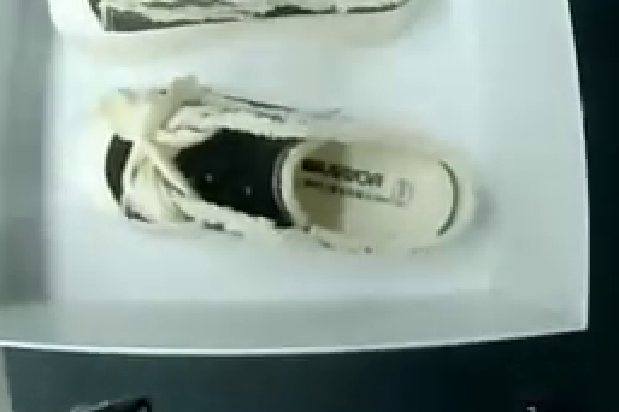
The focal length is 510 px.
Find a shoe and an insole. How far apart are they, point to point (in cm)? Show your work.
Shoe: pixel (189, 157), depth: about 27.3 cm
Insole: pixel (376, 193), depth: about 31.1 cm
Gap across the image: about 10.8 cm
Depth gap = 31.1 - 27.3 = 3.8 cm
Straight-line distance = sqrt(gap across the image^2 + depth gap^2) = sqrt(10.8^2 + 3.8^2) = 11.4 cm
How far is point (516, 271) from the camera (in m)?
0.295
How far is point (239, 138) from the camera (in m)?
0.267
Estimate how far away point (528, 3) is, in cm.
24.6
